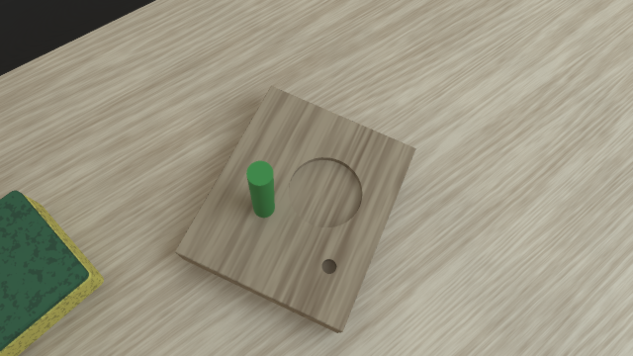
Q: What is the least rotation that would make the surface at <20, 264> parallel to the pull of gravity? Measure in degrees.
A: 90 deg
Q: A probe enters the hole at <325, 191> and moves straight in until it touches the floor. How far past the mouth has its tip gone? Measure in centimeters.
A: 0.4 cm
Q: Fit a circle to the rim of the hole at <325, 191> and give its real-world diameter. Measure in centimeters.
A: 4.7 cm
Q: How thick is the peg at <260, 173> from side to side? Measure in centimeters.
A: 1.3 cm
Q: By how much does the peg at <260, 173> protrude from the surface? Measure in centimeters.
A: 5.8 cm
